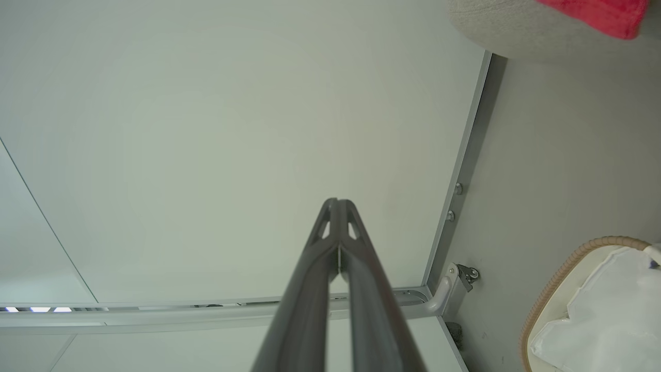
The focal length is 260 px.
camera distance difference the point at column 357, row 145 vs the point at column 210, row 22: 158 millimetres.
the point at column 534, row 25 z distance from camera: 196 millimetres.
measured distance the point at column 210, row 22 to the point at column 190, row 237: 557 millimetres.
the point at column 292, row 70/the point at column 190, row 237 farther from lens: The point at column 190, row 237.
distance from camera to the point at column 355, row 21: 525 millimetres.
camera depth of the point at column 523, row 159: 563 millimetres.
